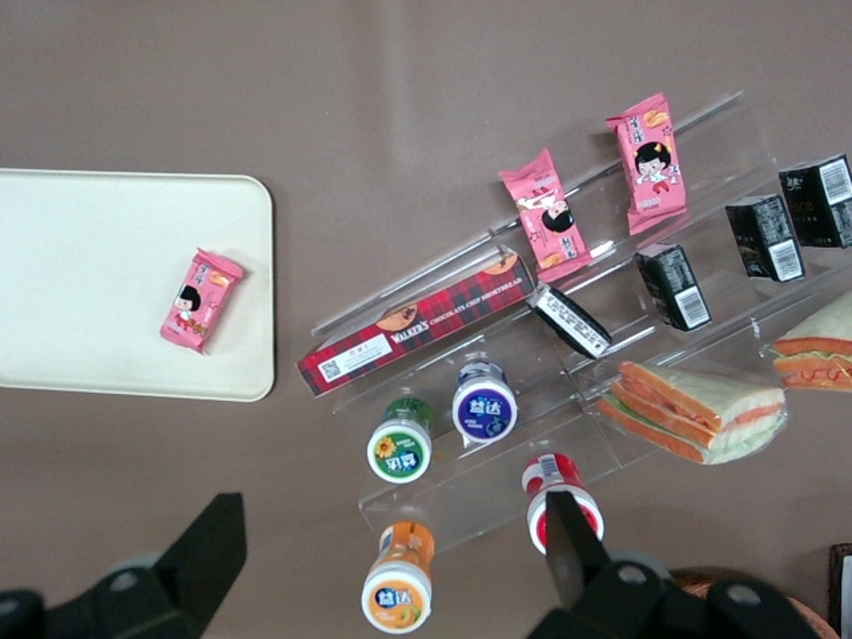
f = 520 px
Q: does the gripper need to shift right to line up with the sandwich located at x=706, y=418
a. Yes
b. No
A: a
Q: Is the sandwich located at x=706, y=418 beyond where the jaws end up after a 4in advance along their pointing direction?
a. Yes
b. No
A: a
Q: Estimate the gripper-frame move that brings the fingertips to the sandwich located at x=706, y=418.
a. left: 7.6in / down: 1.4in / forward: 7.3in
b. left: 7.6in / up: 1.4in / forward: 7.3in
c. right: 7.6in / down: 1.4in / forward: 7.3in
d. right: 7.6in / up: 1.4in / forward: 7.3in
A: c
